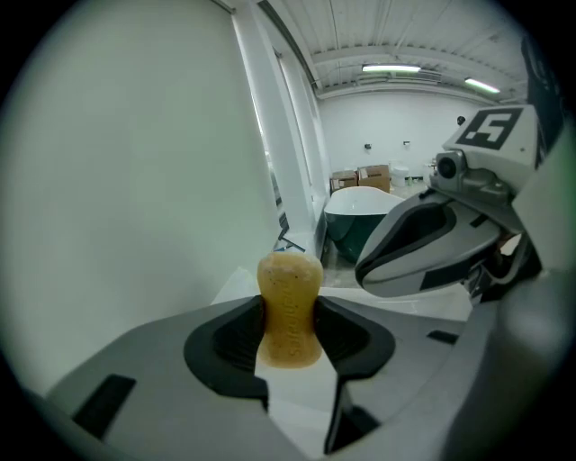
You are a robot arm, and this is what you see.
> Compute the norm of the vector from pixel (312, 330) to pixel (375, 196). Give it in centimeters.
Best guess: 171.0 cm.
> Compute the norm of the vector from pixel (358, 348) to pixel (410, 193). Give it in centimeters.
Best guess: 394.5 cm.
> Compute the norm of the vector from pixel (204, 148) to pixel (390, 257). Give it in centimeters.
Best guess: 66.8 cm.
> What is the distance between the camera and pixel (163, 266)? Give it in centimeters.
About 31.4 cm.
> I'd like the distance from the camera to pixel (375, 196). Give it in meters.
Around 1.399 m.
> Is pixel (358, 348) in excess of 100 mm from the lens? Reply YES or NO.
NO
